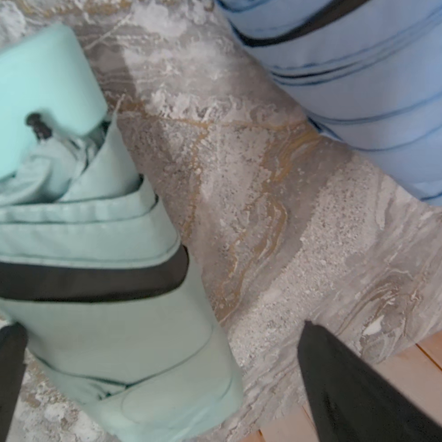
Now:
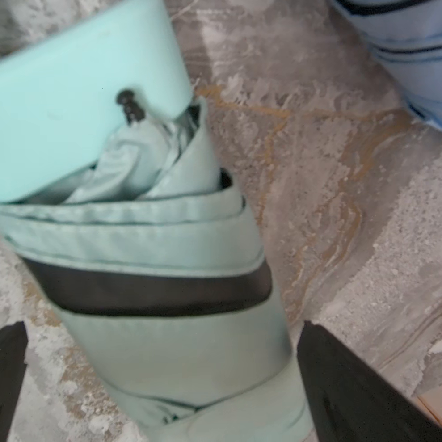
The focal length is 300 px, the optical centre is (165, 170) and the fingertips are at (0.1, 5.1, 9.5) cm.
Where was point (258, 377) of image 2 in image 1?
[182, 355]
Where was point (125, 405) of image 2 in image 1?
[62, 385]
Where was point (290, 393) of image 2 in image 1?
[214, 369]
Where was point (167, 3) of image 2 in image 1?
[84, 32]
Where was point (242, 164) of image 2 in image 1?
[170, 169]
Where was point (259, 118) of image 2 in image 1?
[183, 128]
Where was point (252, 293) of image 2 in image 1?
[165, 282]
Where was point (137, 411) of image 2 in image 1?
[74, 390]
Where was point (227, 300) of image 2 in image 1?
[140, 288]
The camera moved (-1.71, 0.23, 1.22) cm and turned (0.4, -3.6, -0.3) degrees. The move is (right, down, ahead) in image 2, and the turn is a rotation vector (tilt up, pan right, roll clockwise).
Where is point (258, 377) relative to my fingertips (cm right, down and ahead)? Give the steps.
Same point in image 1: (182, 355)
Lens distortion: small
With the camera's turn undone = (182, 355) rotated by (-0.4, 3.6, 0.3) degrees = (200, 359)
Disparity in x = 200 - 258 = -58 px
Pixels from centre = 200 - 165 = 35 px
Depth = (focal length * move right - pixels from centre * move ahead) / disparity = (300 * (-1.71) - 35 * 1.22) / (-58) = (-513 - 42.7) / (-58) = -555.7 / (-58) = 9.6 cm
Right of the camera ~ 3.0 cm
Down from the camera ~ 6.2 cm
Offset = (right, down, depth) - fingertips = (3.0, 6.2, 9.6) - (0.1, 5.1, 9.5) = (2.9, 1.1, 0.1) cm
Is that point where the fingertips would close? maybe
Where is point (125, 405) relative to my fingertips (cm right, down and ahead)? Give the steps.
Same point in image 1: (62, 385)
Lens distortion: small
With the camera's turn undone = (62, 385) rotated by (-0.4, 3.6, 0.3) degrees = (81, 383)
Disparity in x = 81 - 125 = -44 px
Pixels from centre = 81 - 165 = -84 px
Depth = (focal length * move right - pixels from centre * move ahead) / disparity = (300 * (-1.71) - (-84) * 1.22) / (-44) = (-513 - (-102.48)) / (-44) = -410.52 / (-44) = 9.3 cm
Right of the camera ~ -1.2 cm
Down from the camera ~ 6.8 cm
Offset = (right, down, depth) - fingertips = (-1.2, 6.8, 9.3) - (0.1, 5.1, 9.5) = (-1.3, 1.7, -0.2) cm
Is that point where the fingertips would close? maybe
